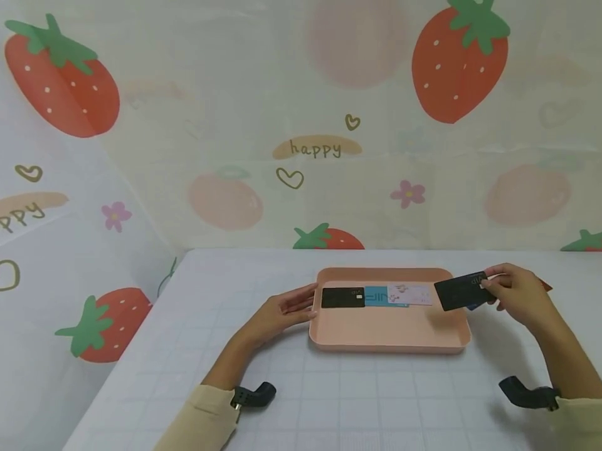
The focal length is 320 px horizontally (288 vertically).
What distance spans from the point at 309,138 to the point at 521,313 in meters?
0.45

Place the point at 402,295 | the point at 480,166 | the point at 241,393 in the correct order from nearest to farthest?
1. the point at 241,393
2. the point at 480,166
3. the point at 402,295

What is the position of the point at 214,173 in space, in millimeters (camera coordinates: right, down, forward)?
(-168, -114, 661)

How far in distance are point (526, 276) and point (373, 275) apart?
0.30 meters

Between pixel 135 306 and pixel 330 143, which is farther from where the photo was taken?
pixel 135 306

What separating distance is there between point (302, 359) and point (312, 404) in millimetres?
79

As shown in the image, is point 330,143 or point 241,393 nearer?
point 241,393

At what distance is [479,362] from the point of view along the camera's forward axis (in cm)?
49.7

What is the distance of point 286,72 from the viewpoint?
506mm

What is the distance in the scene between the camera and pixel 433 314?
0.58 meters

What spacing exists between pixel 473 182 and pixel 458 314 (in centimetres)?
28.2

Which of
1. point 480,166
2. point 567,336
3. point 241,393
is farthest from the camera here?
point 480,166

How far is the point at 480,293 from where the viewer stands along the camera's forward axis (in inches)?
19.83

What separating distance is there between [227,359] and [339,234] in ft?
1.19

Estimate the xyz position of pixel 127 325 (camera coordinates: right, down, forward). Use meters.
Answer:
(-0.351, 0.229, 0.708)

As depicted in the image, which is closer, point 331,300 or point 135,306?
point 331,300

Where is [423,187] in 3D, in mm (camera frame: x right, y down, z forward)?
(246, -84, 620)

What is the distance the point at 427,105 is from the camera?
508 millimetres

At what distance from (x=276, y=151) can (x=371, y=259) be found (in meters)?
0.32

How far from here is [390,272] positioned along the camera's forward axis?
674mm

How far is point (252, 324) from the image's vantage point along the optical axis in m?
0.55

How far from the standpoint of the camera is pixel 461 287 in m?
0.51

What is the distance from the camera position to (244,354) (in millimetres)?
535
